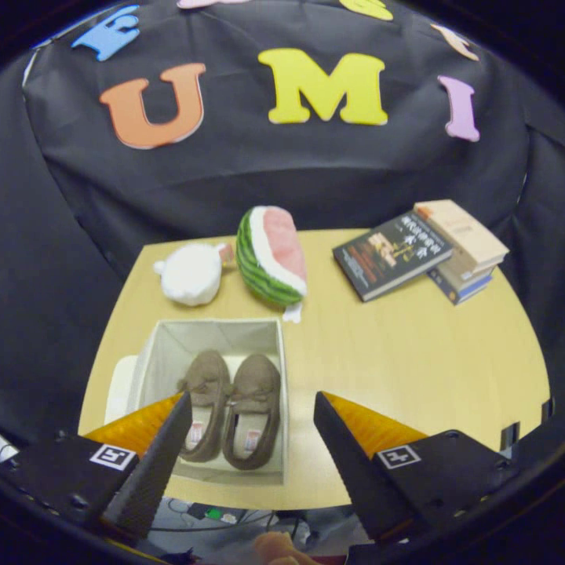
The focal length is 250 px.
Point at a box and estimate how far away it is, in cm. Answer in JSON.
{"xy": [148, 373], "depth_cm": 30.2}
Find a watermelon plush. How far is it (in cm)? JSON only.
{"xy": [267, 248], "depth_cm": 50.7}
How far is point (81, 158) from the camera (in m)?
0.573
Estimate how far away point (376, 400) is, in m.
0.370
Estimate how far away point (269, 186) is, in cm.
72.8
